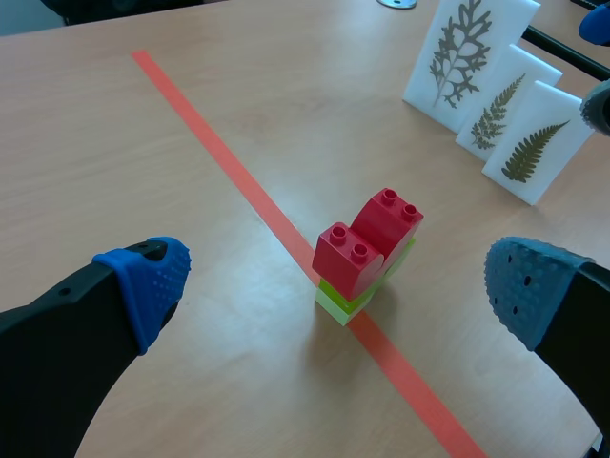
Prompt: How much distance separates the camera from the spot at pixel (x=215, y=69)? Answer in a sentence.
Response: The camera is 42.9 centimetres from the spot at pixel (x=215, y=69).

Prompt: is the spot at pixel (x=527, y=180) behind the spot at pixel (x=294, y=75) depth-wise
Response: No

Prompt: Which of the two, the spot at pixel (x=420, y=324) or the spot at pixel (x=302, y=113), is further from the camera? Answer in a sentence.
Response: The more distant is the spot at pixel (x=302, y=113).

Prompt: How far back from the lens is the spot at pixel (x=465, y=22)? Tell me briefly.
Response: Somewhere near 36.7 centimetres.

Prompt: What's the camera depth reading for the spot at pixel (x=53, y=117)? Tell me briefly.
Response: Roughly 36.0 centimetres from the viewpoint.

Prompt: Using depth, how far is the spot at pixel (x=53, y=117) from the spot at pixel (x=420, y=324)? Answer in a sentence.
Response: It's about 38.6 centimetres.

